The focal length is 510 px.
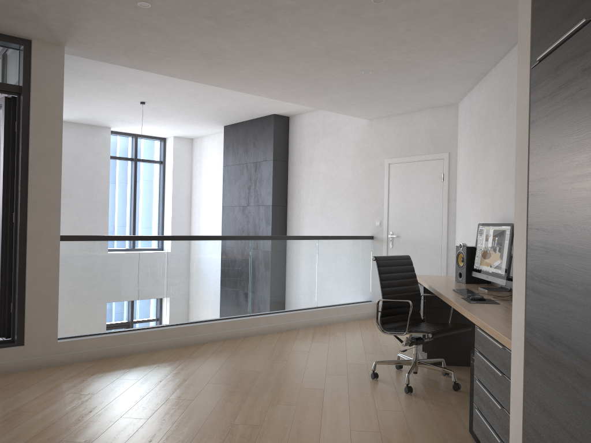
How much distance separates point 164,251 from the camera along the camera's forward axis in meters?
5.03

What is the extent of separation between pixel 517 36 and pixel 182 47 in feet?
8.69

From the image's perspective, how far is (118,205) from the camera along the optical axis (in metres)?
10.4

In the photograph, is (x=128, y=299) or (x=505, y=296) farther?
(x=128, y=299)

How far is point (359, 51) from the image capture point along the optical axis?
4276mm

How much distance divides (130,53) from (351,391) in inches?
133

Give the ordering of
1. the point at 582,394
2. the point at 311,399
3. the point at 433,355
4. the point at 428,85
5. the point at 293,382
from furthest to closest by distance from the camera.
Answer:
the point at 428,85, the point at 433,355, the point at 293,382, the point at 311,399, the point at 582,394

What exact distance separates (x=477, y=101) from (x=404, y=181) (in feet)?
5.36

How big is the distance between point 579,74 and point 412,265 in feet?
9.53

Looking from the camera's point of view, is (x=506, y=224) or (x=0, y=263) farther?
(x=0, y=263)

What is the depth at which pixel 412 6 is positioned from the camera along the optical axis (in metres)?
3.38

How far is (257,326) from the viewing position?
5.65m

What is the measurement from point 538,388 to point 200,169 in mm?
9327

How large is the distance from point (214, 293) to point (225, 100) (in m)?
3.20

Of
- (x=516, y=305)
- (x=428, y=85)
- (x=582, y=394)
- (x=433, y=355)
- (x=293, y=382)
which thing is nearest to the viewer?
(x=582, y=394)

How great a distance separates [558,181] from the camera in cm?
180

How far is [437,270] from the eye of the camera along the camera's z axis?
244 inches

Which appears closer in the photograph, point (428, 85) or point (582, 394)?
point (582, 394)

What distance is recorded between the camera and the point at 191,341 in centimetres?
512

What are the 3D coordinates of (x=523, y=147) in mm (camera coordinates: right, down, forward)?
(955, -309, 2148)

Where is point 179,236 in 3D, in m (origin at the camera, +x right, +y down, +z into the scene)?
(-1.16, 0.15, 5.11)

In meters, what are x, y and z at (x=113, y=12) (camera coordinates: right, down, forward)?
(-1.28, -1.47, 3.60)

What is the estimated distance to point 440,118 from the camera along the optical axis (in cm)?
620
